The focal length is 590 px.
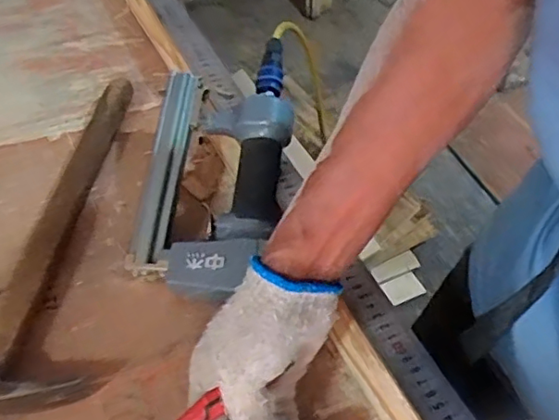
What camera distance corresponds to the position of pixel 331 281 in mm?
396

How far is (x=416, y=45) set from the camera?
39.2 centimetres

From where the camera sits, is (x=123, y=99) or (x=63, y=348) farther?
(x=123, y=99)

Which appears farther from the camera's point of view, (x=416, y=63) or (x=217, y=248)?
(x=217, y=248)

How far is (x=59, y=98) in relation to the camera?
679 mm

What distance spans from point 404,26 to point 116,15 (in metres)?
0.518

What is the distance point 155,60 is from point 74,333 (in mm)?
382

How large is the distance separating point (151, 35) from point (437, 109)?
48.2 cm

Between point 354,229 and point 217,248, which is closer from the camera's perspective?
point 354,229

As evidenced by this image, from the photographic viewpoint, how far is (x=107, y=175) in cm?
61.8

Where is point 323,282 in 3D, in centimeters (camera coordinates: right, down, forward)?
(2.9, 4.8, 38.9)

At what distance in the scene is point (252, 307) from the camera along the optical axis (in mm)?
381

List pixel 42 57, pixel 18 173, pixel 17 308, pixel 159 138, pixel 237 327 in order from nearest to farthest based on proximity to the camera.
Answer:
pixel 237 327 < pixel 17 308 < pixel 159 138 < pixel 18 173 < pixel 42 57

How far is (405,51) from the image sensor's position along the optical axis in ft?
1.292

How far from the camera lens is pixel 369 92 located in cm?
39.8

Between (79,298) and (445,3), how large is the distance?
0.377 metres

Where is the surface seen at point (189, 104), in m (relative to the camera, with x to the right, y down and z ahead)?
(-0.089, -0.103, 0.571)

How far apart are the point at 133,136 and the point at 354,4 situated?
1.753 m

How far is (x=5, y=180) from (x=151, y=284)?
0.211m

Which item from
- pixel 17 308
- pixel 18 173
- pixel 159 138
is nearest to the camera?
pixel 17 308

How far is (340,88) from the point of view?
6.244 ft

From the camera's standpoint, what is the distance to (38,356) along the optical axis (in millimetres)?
468

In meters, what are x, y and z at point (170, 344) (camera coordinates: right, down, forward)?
(-0.093, 0.114, 0.493)
